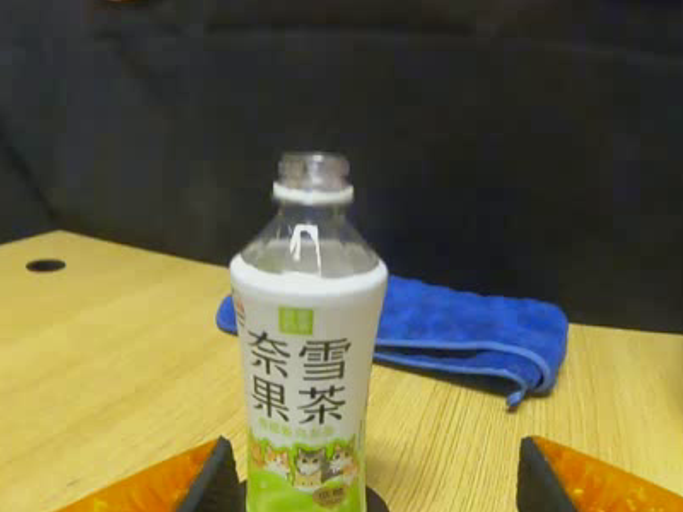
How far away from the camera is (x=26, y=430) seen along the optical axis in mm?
315

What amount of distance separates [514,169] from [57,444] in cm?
48.5

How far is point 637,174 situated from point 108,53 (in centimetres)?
65.7

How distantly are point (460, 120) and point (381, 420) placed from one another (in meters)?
0.34

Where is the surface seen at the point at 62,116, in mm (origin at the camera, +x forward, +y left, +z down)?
(679, 398, -214)

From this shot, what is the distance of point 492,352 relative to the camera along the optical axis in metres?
0.41

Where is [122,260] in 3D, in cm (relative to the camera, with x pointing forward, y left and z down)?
(68.0, 28.9, 1.0)

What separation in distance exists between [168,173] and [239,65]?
7.32 inches

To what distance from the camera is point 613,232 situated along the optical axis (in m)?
0.50

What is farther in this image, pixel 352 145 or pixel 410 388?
pixel 352 145

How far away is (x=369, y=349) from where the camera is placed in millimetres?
203

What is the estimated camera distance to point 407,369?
0.45 m

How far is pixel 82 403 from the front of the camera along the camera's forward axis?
358mm

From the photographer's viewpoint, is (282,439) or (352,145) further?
(352,145)

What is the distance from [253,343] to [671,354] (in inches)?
17.79

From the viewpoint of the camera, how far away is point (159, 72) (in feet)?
2.05

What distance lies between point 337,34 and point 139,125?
0.30 m

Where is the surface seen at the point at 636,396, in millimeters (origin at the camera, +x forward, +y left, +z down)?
(392, -240, 137)

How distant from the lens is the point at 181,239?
2.302 feet

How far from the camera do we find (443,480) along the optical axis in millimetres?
309

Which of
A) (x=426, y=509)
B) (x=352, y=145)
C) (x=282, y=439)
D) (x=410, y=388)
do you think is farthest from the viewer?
(x=352, y=145)

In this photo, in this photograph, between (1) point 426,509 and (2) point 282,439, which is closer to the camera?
(2) point 282,439

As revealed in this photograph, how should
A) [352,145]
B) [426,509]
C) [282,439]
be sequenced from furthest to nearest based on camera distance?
[352,145], [426,509], [282,439]
